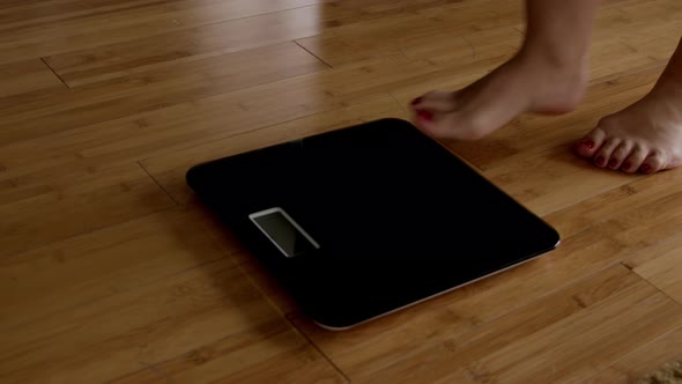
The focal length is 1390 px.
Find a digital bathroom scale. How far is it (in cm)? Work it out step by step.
Pixel: (368, 220)
Opposite edges: (198, 196), (558, 241)
Size in the image = √((558 − 198)² + (241 − 196)²) = 363 px
Real size ≈ 39.0 cm
Distance = focal length × real size / size in the image = 1390 × 39.0 / 363 = 149.3 cm
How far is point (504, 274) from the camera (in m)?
1.45
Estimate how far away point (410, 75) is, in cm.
185.8
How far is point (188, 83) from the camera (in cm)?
180.6
